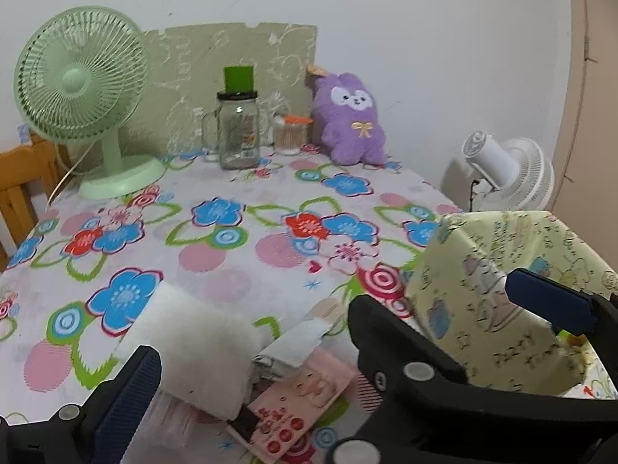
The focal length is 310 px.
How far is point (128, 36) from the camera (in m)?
0.30
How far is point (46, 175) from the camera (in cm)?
51.9
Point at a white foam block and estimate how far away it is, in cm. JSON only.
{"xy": [200, 356], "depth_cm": 17.9}
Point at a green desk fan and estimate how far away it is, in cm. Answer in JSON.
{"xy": [85, 86], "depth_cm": 30.9}
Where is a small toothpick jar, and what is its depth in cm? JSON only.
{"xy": [290, 136], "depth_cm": 57.9}
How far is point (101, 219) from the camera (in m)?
0.41
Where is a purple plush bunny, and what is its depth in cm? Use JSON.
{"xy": [349, 119], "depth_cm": 53.3}
